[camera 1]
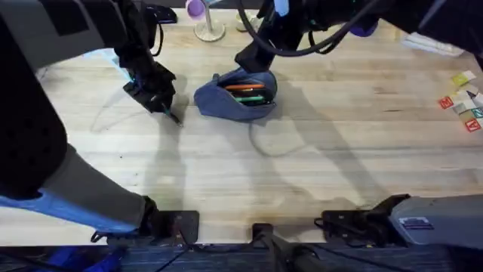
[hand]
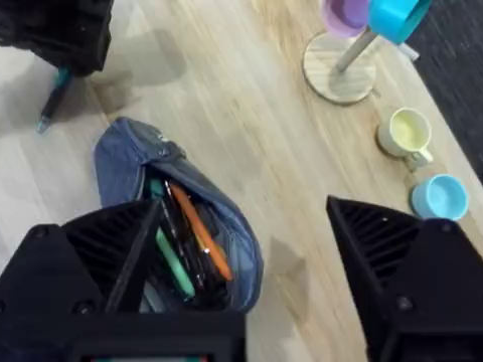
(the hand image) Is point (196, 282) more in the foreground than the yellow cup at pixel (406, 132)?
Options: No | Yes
Yes

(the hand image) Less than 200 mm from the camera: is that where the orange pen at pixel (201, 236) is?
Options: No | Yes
No

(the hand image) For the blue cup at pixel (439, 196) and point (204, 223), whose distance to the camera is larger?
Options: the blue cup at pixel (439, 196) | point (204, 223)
the blue cup at pixel (439, 196)

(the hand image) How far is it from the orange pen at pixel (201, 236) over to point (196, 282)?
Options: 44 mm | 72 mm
44 mm

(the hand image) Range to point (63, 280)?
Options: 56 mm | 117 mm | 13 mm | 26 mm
117 mm

